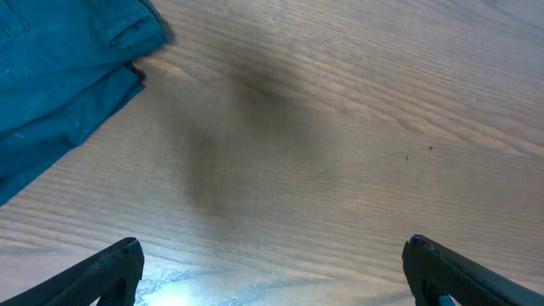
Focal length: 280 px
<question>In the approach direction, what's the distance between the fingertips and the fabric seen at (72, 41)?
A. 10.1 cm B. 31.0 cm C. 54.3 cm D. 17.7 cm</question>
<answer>D.</answer>
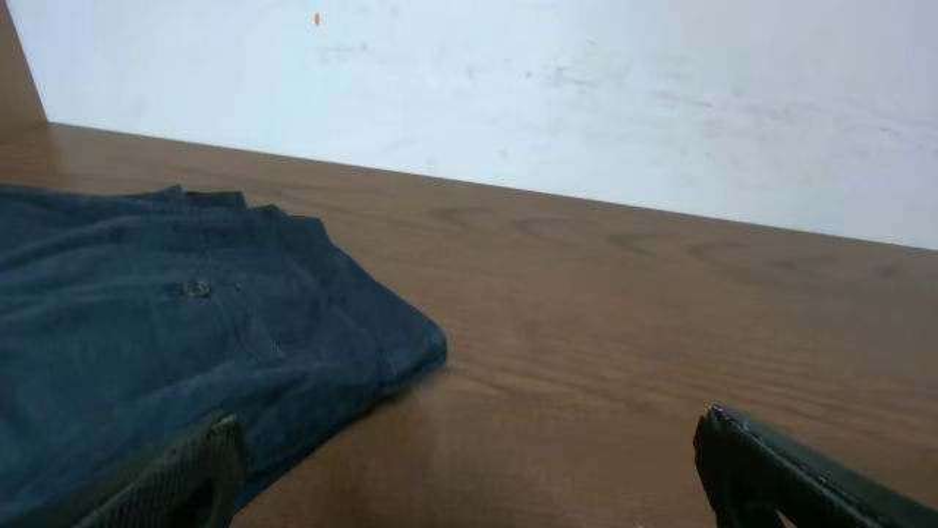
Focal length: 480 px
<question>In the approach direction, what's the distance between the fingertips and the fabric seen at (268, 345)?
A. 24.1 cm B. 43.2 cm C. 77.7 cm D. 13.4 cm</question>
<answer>D.</answer>
